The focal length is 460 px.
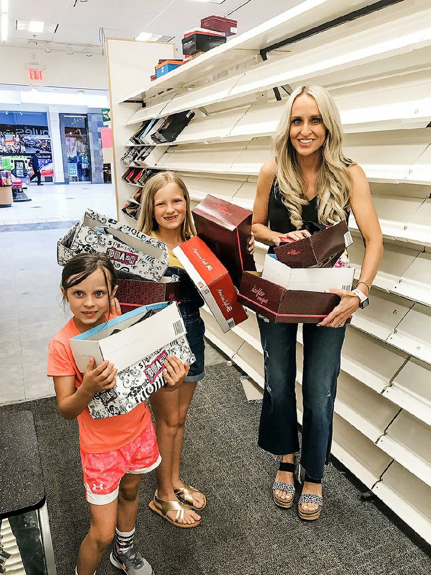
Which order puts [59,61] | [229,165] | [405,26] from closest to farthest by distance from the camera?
1. [405,26]
2. [229,165]
3. [59,61]

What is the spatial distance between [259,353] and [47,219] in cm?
875

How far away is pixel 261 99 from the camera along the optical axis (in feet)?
9.32

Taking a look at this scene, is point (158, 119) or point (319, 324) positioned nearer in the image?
point (319, 324)

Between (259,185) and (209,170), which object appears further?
(209,170)

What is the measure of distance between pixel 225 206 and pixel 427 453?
1223mm

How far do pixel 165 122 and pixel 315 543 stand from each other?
3621 millimetres

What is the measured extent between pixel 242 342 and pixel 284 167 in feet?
5.85

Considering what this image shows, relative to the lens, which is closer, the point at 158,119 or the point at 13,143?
the point at 158,119

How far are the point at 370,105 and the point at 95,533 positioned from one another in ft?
5.91

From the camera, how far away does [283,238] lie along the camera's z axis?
1.65 m

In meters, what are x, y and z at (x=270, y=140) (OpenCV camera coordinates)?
(0.33, -0.88, 2.76)

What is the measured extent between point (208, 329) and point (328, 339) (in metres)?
2.20

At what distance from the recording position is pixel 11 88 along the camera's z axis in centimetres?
1379

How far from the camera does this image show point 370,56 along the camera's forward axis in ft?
5.33

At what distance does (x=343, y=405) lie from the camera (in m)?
2.18

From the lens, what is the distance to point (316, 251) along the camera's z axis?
59.3 inches

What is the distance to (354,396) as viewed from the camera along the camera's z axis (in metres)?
2.19

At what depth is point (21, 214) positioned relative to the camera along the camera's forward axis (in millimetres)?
11484

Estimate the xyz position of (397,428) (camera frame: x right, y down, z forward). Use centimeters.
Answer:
(76, 59, 193)

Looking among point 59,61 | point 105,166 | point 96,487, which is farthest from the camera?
point 105,166

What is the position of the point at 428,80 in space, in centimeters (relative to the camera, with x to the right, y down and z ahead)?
(75, -73, 163)

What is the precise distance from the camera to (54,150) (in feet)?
68.6
